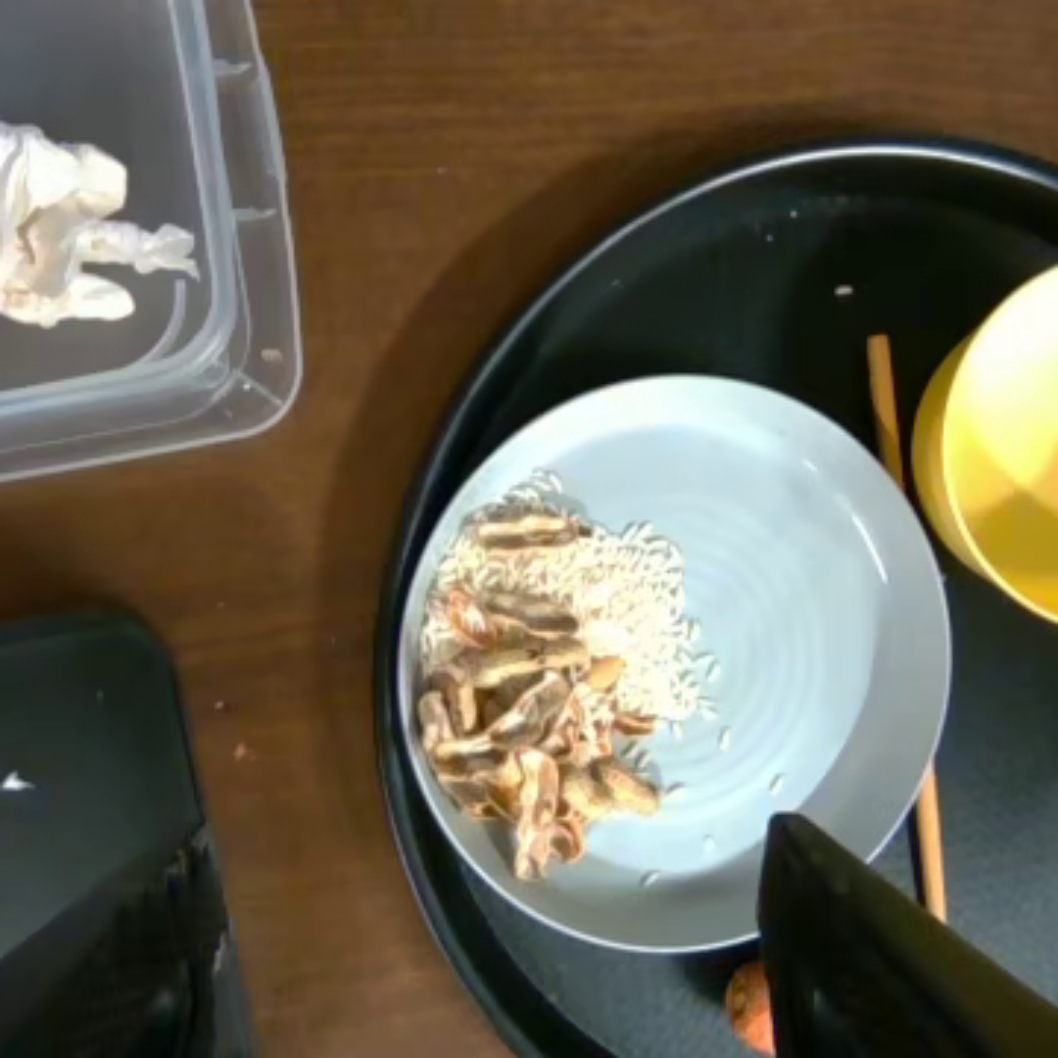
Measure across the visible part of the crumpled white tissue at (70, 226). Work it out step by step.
Actual span ≈ 4.8 cm
Edges: (70, 145), (70, 318)
Apparent span = 318 - 145 = 173 px
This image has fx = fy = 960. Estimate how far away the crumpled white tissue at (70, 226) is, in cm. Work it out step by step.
Distance from the camera = focal length × actual span / apparent span = 960 × 4.8 / 173 = 26.6 cm
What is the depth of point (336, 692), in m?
0.31
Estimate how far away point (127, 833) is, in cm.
29.9
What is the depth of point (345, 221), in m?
0.31
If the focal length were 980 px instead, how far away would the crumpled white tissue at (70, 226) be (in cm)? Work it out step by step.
Distance from the camera = focal length × actual span / apparent span = 980 × 4.8 / 173 = 27.2 cm
